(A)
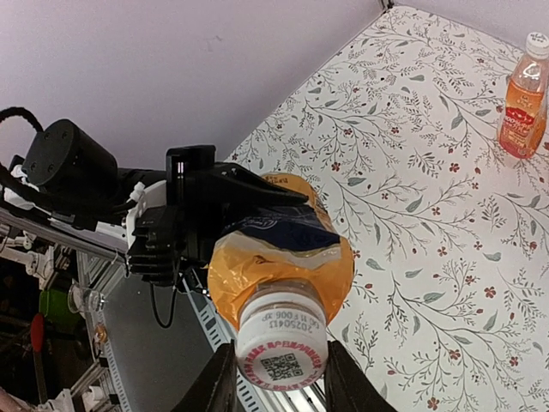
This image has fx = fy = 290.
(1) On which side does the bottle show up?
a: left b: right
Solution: b
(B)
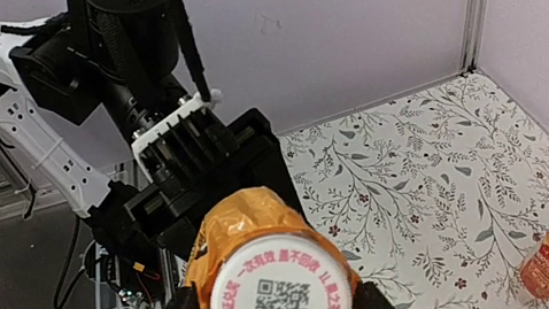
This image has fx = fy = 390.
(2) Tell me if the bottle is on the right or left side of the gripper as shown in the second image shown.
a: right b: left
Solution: a
